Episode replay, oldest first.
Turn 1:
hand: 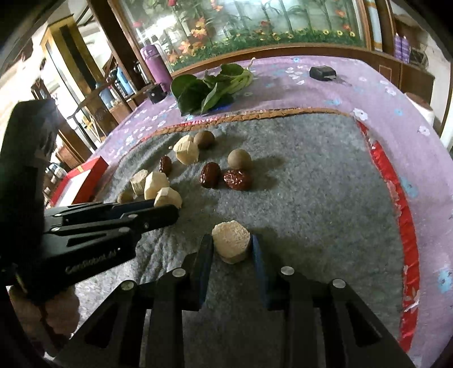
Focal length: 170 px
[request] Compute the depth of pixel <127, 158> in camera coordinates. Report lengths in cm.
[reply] 26.4 cm.
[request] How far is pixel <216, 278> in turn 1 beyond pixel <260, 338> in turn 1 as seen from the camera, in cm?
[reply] 3.5 cm.
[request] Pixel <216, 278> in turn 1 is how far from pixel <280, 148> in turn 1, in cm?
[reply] 13.8 cm.
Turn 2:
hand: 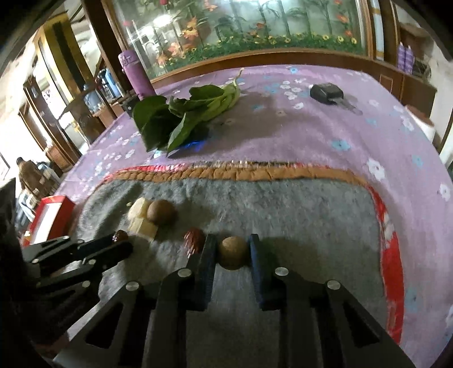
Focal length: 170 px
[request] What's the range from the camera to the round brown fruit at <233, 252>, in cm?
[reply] 10.6 cm.
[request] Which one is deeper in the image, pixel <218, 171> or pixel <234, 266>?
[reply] Pixel <218, 171>.
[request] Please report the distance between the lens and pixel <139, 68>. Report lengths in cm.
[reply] 39.8 cm.
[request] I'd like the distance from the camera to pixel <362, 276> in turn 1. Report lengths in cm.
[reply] 8.0 cm.
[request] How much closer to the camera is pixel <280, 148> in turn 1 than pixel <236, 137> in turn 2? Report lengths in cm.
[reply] 4.5 cm.
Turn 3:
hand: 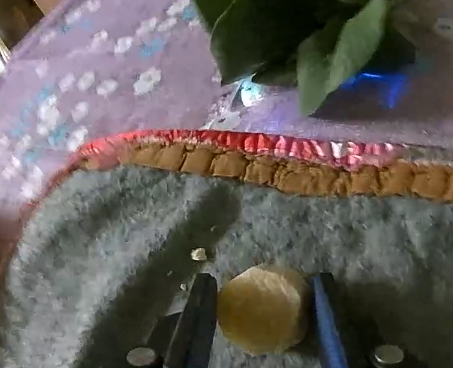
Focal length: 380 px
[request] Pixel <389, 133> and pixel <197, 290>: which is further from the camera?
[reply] Pixel <389, 133>.
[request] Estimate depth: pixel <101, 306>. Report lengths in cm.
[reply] 15.0 cm.
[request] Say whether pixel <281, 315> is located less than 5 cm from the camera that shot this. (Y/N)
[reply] N.
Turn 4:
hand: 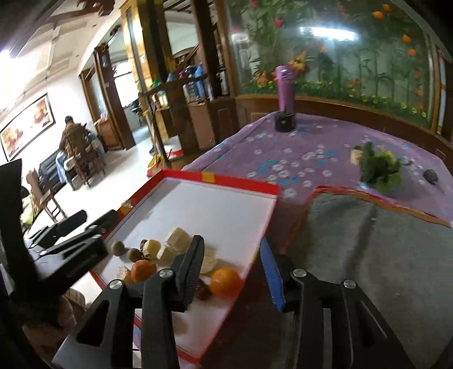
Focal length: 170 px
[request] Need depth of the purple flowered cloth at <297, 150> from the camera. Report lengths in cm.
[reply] 42.2 cm.
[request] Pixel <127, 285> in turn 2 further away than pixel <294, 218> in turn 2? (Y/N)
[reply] N.
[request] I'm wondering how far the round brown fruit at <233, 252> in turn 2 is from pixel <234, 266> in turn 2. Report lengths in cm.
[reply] 1.0 cm.
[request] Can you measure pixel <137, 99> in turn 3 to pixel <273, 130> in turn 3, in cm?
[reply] 11.5 cm.
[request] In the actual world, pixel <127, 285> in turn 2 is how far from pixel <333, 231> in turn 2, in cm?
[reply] 13.5 cm.
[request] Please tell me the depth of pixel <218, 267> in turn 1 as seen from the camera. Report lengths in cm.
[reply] 12.0 cm.
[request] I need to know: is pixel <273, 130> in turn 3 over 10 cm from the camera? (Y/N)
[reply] Y.
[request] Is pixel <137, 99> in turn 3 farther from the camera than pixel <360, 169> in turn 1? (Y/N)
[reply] Y.
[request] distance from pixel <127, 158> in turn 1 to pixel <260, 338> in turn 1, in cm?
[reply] 31.3 cm.
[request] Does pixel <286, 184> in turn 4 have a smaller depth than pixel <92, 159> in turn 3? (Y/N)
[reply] N.
